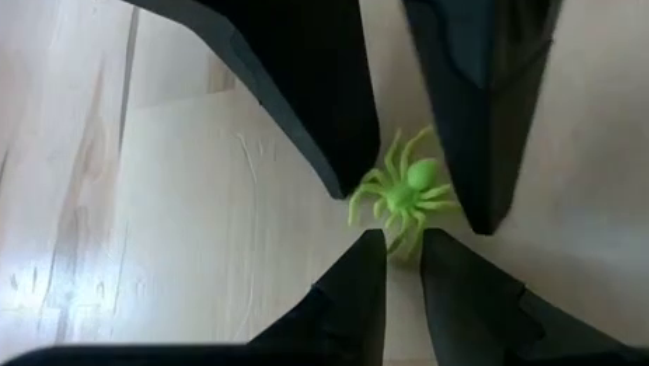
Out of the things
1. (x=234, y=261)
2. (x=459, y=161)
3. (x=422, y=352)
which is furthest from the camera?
(x=234, y=261)

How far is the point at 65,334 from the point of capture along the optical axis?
0.468 feet

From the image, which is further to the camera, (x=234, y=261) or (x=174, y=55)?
(x=174, y=55)

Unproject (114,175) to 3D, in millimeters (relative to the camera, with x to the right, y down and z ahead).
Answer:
(-67, -2, 150)

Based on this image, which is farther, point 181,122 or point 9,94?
point 9,94

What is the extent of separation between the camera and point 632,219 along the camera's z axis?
9.0 cm

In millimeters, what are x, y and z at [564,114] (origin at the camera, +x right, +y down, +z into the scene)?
(55, -16, 100)

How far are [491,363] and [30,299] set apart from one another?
146 millimetres

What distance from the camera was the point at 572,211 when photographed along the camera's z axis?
0.311 feet

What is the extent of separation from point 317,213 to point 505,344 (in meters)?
0.067

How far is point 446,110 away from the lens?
2.90 inches

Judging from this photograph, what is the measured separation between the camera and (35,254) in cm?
15.6

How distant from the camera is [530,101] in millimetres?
70

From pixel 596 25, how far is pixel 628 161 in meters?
0.034

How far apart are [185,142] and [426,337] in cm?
9.0

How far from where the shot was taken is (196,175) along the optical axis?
13.7cm

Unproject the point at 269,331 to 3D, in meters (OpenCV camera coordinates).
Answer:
(-0.007, 0.020, 0.064)

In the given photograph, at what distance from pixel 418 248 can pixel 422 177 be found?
0.056 ft

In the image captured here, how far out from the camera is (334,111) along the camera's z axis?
101mm

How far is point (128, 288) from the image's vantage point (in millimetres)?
137

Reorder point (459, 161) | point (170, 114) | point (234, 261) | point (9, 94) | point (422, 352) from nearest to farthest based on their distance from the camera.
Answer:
point (459, 161) < point (422, 352) < point (234, 261) < point (170, 114) < point (9, 94)

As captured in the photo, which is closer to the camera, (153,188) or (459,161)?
(459,161)

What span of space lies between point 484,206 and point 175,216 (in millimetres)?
90
